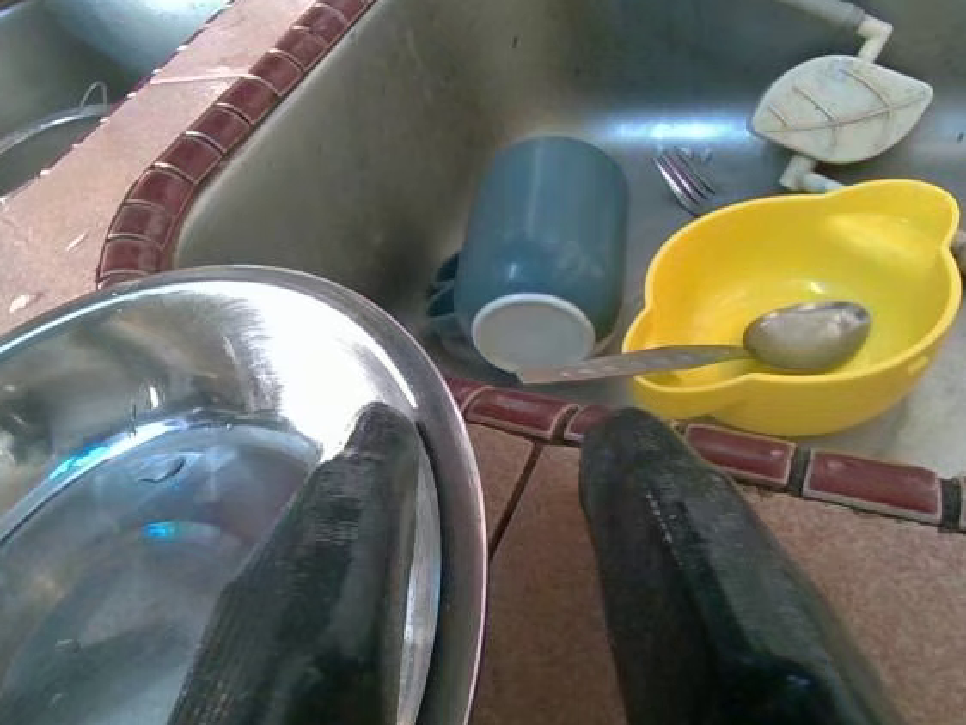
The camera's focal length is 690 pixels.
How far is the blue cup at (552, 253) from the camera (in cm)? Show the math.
Real span ≈ 7.6 cm
Edges: (462, 250), (622, 257)
Span in the image = √((622 - 462)² + (257 - 250)²) = 160 px
Depth = focal length × real span / span in the image = 690 × 7.6 / 160 = 32.8 cm
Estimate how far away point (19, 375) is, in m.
0.160
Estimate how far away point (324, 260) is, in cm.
31.8
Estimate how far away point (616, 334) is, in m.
0.319
